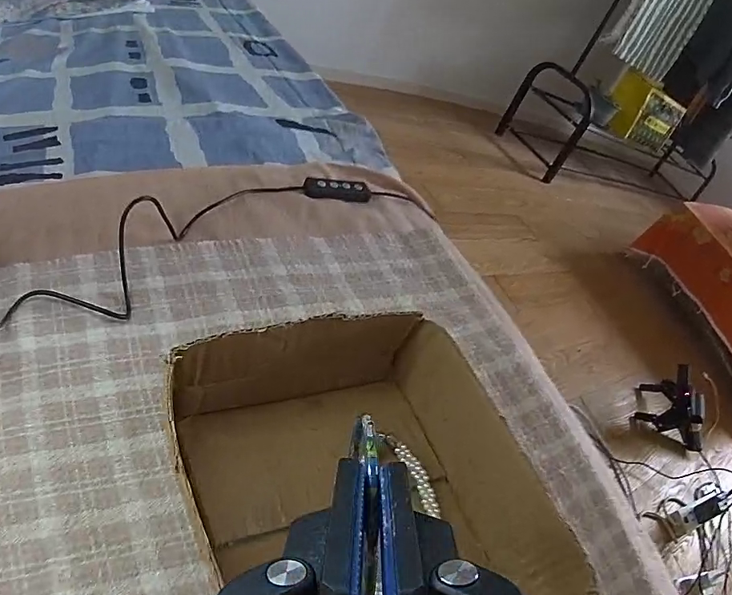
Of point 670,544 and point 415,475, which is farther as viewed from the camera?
point 670,544

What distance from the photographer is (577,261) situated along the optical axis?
1.328 meters

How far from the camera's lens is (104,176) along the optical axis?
38.9cm

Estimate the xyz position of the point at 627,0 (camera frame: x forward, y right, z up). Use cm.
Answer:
(133.4, 90.7, 107.8)

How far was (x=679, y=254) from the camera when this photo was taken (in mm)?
1323

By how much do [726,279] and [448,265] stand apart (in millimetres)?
1250

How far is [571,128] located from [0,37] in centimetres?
226.6

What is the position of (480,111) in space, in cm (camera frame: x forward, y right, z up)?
(196.1, 47.9, 80.0)

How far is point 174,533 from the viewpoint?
220mm

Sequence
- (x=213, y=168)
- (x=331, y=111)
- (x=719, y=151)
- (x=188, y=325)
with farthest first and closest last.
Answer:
1. (x=719, y=151)
2. (x=331, y=111)
3. (x=213, y=168)
4. (x=188, y=325)

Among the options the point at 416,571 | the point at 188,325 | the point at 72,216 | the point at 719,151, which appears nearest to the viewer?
the point at 416,571

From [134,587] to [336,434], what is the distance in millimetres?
150

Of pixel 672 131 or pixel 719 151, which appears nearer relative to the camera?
pixel 672 131

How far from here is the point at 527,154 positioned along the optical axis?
1.794 m

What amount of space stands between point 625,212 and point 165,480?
204.2cm

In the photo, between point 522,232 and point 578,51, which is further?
point 578,51

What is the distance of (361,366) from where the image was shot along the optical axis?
1.025ft

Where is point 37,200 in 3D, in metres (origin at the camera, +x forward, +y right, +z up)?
(0.342, -0.274, 0.089)

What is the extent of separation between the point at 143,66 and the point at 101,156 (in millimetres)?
264

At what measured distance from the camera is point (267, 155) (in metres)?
0.525

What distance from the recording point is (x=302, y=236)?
1.382ft

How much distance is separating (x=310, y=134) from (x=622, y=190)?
76.09 inches

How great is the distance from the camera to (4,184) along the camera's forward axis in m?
0.365
